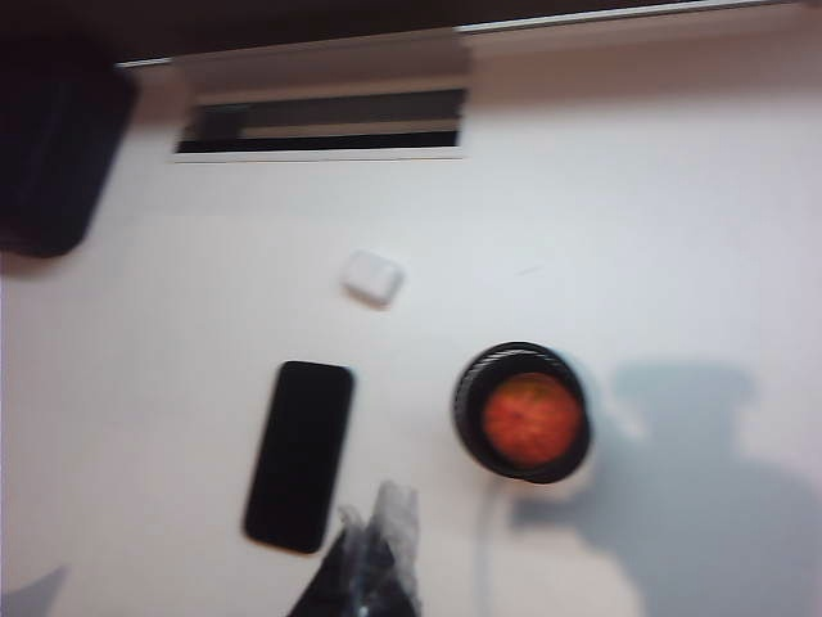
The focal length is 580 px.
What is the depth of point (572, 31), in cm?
60.2
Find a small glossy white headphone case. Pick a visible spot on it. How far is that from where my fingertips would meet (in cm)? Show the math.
Where the fingertips would meet: at (363, 534), depth ≈ 9.6 cm
Small glossy white headphone case: at (373, 277), depth ≈ 55.8 cm
Ahead = object depth - fingertip depth = 55.8 - 9.6 = 46.2 cm
Right of the fingertips ≈ -3.4 cm
Down from the fingertips ≈ -6.5 cm
Total distance = sqrt(ahead^2 + right^2 + down^2) = sqrt(46.2^2 + (-3.4)^2 + (-6.5)^2) = 46.8 cm
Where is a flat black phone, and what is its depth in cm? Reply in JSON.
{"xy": [299, 453], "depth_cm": 52.9}
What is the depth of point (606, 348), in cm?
48.1
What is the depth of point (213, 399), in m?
0.593
